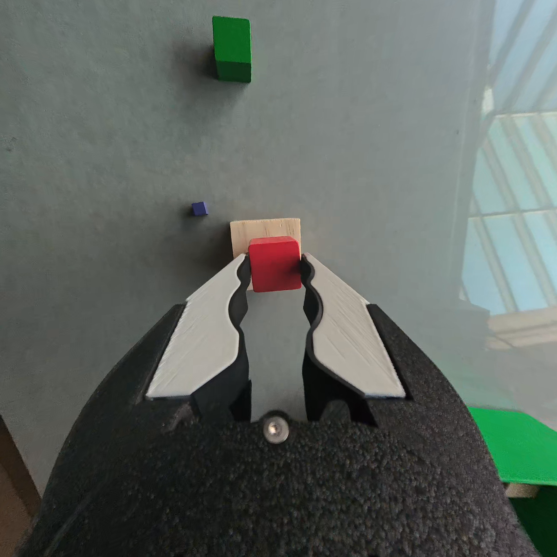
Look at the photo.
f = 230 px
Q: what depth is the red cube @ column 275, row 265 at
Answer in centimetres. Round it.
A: Roughly 13 centimetres from the viewpoint.
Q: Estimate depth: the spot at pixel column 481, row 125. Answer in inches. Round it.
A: Roughly 9 inches.
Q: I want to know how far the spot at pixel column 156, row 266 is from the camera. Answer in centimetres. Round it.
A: About 21 centimetres.
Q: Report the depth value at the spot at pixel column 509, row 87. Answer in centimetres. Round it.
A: Its depth is about 21 centimetres.
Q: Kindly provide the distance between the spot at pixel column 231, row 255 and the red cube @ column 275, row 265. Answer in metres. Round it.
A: ~0.10 metres
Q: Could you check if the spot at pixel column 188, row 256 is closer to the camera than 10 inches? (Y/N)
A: Y.
